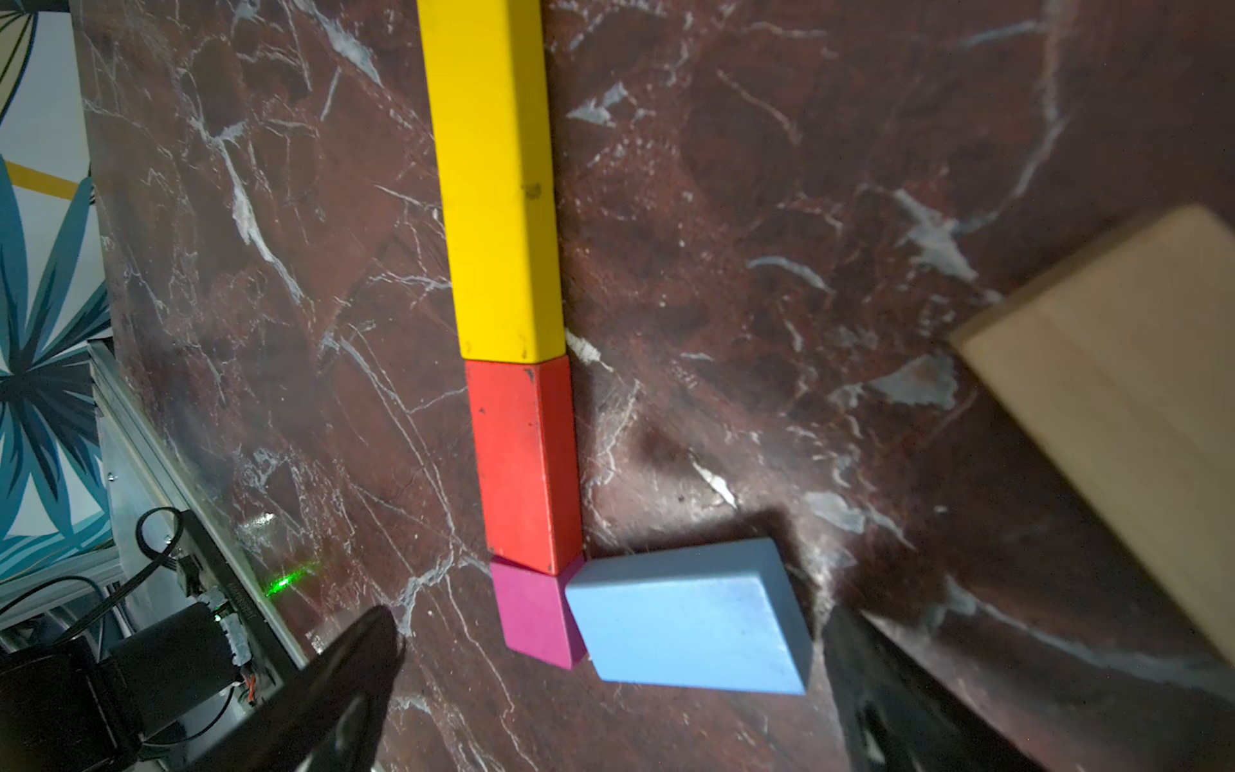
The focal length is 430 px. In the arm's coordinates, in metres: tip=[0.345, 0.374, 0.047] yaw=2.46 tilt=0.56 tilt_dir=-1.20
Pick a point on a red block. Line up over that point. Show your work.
Red block: pixel (521, 395)
Where the gripper would land: (649, 572)
Error right in the image ≈ -0.038 m
Error up in the image ≈ 0.041 m
Image right, in the arm's axes = (cos(yaw), sin(yaw)) = (cos(2.46), sin(2.46)) = (-0.777, 0.630)
Image up, in the arm's axes = (-sin(yaw), cos(yaw)) = (-0.630, -0.777)
Move = error right × image right + error up × image up = -0.038 × (-0.777, 0.630) + 0.041 × (-0.630, -0.777) = (0.004, -0.056) m
New position = tip + move = (0.345, 0.374) + (0.004, -0.056) = (0.349, 0.318) m
Distance to move = √(0.004² + (-0.056)²) = 0.056 m
Lined up before moving (within 0.02 m)? 0.056 ≥ 0.02, so no
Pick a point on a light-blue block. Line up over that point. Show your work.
Light-blue block: pixel (684, 617)
Where the gripper would land: (649, 572)
Error right in the image ≈ 0.010 m
Error up in the image ≈ -0.007 m
Image right, in the arm's axes = (cos(yaw), sin(yaw)) = (cos(2.46), sin(2.46)) = (-0.777, 0.630)
Image up, in the arm's axes = (-sin(yaw), cos(yaw)) = (-0.630, -0.777)
Move = error right × image right + error up × image up = 0.010 × (-0.777, 0.630) + (-0.007) × (-0.630, -0.777) = (-0.003, 0.012) m
New position = tip + move = (0.345, 0.374) + (-0.003, 0.012) = (0.342, 0.386) m
Distance to move = √((-0.003)² + 0.012²) = 0.012 m
Lined up before moving (within 0.02 m)? 0.012 < 0.02, so yes
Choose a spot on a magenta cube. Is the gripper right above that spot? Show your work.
Magenta cube: pixel (538, 623)
Where the gripper would land: (649, 572)
Error right in the image ≈ -0.038 m
Error up in the image ≈ -0.029 m
Image right, in the arm's axes = (cos(yaw), sin(yaw)) = (cos(2.46), sin(2.46)) = (-0.777, 0.630)
Image up, in the arm's axes = (-sin(yaw), cos(yaw)) = (-0.630, -0.777)
Move = error right × image right + error up × image up = -0.038 × (-0.777, 0.630) + (-0.029) × (-0.630, -0.777) = (0.048, -0.001) m
New position = tip + move = (0.345, 0.374) + (0.048, -0.001) = (0.393, 0.373) m
Distance to move = √(0.048² + (-0.001)²) = 0.048 m
Lined up (within 0.02 m)? 0.048 ≥ 0.02, so no
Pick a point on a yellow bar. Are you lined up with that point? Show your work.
Yellow bar: pixel (478, 36)
Where the gripper would land: (649, 572)
Error right in the image ≈ -0.044 m
Error up in the image ≈ 0.123 m
Image right, in the arm's axes = (cos(yaw), sin(yaw)) = (cos(2.46), sin(2.46)) = (-0.777, 0.630)
Image up, in the arm's axes = (-sin(yaw), cos(yaw)) = (-0.630, -0.777)
Move = error right × image right + error up × image up = -0.044 × (-0.777, 0.630) + 0.123 × (-0.630, -0.777) = (-0.043, -0.123) m
New position = tip + move = (0.345, 0.374) + (-0.043, -0.123) = (0.302, 0.251) m
Distance to move = √((-0.043)² + (-0.123)²) = 0.130 m
Lined up (within 0.02 m)? 0.130 ≥ 0.02, so no
